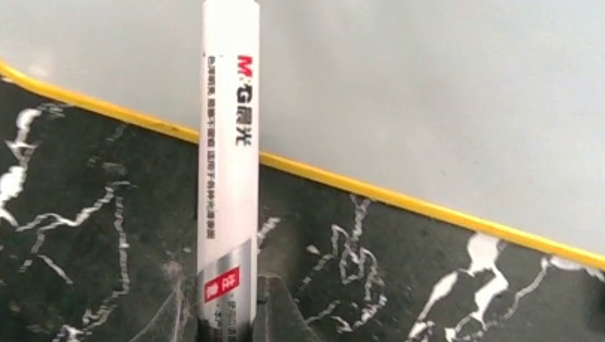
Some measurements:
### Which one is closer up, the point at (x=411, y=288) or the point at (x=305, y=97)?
point at (x=305, y=97)

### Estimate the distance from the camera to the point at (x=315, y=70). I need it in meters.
0.174

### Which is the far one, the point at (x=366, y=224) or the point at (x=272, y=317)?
point at (x=366, y=224)

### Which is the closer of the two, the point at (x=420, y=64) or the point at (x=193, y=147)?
point at (x=420, y=64)

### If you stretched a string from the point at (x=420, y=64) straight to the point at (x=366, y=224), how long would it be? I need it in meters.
0.088

